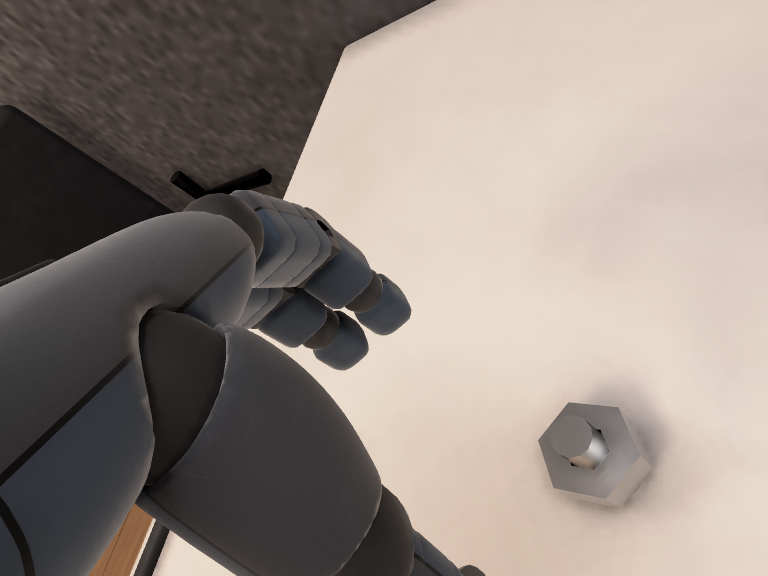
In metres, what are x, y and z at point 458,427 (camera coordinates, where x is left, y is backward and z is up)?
(-0.037, -0.278, -0.070)

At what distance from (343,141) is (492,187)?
192 millimetres

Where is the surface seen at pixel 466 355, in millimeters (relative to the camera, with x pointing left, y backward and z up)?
(-44, -296, -36)

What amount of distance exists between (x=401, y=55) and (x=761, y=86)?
0.312 meters

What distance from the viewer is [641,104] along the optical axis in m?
0.305

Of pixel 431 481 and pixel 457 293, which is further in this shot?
pixel 457 293

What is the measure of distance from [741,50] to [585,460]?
0.226 meters

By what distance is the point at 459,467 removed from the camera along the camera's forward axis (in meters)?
0.266

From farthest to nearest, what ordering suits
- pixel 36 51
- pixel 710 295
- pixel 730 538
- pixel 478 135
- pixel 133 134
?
1. pixel 133 134
2. pixel 36 51
3. pixel 478 135
4. pixel 710 295
5. pixel 730 538

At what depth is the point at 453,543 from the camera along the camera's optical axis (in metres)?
0.250

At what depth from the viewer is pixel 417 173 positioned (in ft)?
1.318

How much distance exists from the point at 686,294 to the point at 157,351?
233mm

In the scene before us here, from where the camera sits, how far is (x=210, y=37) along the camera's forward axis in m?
0.631

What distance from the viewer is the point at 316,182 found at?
19.20 inches

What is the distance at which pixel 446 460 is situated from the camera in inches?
10.74

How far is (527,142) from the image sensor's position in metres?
0.346

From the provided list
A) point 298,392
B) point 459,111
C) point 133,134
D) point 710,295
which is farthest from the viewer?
point 133,134

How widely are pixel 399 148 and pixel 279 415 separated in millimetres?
381

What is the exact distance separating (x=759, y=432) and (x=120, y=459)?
8.57 inches

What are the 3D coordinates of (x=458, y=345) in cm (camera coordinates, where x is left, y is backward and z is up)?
(-4.1, -30.3, -3.1)

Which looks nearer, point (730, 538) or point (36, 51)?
point (730, 538)

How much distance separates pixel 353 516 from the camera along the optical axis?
7.8 centimetres

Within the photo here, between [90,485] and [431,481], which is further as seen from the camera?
[431,481]
